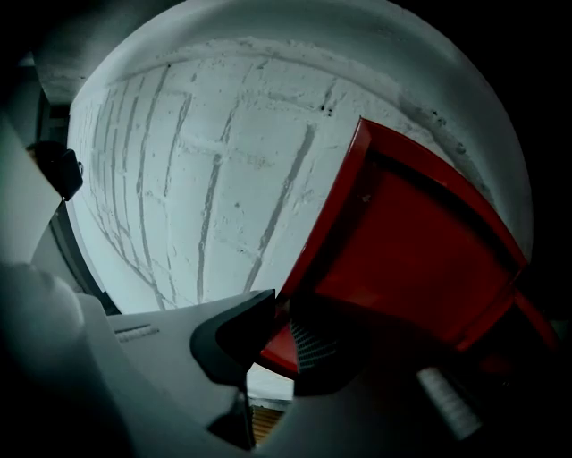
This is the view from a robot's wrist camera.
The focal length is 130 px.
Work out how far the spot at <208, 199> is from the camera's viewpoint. The spot at <208, 199> sits about 0.109 metres away.
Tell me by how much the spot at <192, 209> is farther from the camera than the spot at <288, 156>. That's about 0.031 metres.
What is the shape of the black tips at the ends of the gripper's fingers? Angular and wedge-like
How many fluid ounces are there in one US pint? There are 16 US fluid ounces in one US pint.
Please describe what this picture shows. A dim, wide-angle view shows a pale gripper with black fingertips at a glossy red object, with a white surface marked by grey brick-like lines behind it.
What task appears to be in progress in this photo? Gripping or handling an object
